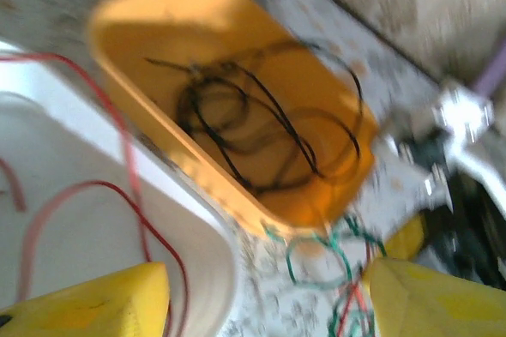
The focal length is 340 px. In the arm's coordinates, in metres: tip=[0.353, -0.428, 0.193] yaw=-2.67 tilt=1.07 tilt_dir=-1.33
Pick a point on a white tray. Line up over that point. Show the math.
White tray: at (57, 141)
Spot straight below the gripper: (190, 323)
Gap right in the picture ≈ -0.107 m
Gap up in the picture ≈ 0.123 m
Picture right, in the arm's axes = (cos(yaw), sin(yaw)) = (cos(-2.67), sin(-2.67)) = (-0.891, -0.454)
Picture up, in the arm's axes = (-sin(yaw), cos(yaw)) = (0.454, -0.891)
Move = gap right × picture right + gap up × picture up = -0.107 × (-0.891, -0.454) + 0.123 × (0.454, -0.891) = (0.151, -0.061) m
Target = tip + move = (0.353, -0.428) + (0.151, -0.061) = (0.504, -0.489) m
Length of the move = √(0.151² + (-0.061)²) = 0.163 m
Already lined up (within 0.02 m)? 0.163 ≥ 0.02, so no
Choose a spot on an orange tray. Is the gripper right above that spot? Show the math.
Orange tray: at (183, 19)
Spot straight below the gripper: (190, 323)
Gap right in the picture ≈ -0.034 m
Gap up in the picture ≈ 0.270 m
Picture right, in the arm's axes = (cos(yaw), sin(yaw)) = (cos(-2.67), sin(-2.67)) = (-0.891, -0.454)
Picture up, in the arm's axes = (-sin(yaw), cos(yaw)) = (0.454, -0.891)
Move = gap right × picture right + gap up × picture up = -0.034 × (-0.891, -0.454) + 0.270 × (0.454, -0.891) = (0.153, -0.225) m
Target = tip + move = (0.353, -0.428) + (0.153, -0.225) = (0.506, -0.653) m
Length of the move = √(0.153² + (-0.225)²) = 0.272 m
Lined up (within 0.02 m)? 0.272 ≥ 0.02, so no
